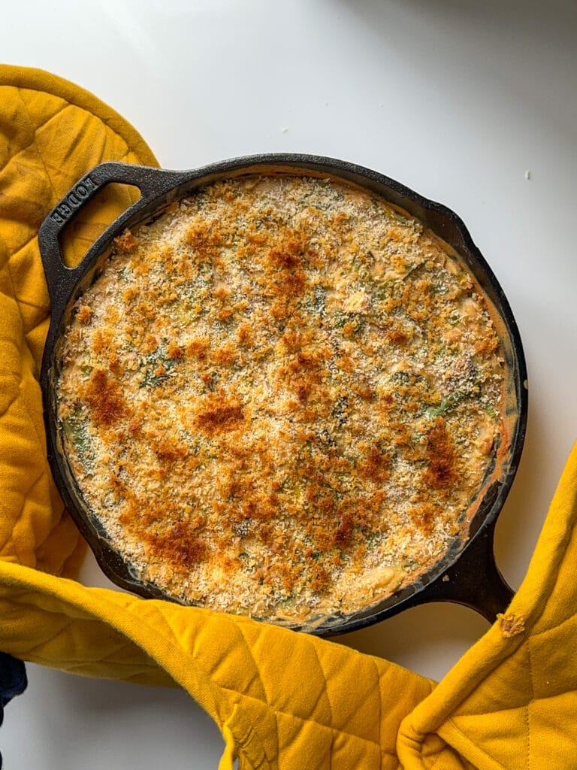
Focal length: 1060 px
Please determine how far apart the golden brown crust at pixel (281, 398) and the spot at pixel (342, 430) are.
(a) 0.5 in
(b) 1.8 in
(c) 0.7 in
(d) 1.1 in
(b)

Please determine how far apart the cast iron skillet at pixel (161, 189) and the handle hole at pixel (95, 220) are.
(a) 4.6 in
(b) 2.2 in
(b)

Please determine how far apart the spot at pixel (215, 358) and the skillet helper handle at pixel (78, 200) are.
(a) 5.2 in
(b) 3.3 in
(a)

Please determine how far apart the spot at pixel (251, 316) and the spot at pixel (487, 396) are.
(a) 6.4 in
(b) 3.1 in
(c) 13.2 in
(a)

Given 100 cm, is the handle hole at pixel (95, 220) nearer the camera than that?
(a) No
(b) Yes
(b)

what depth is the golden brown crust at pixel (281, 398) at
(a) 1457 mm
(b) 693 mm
(b)

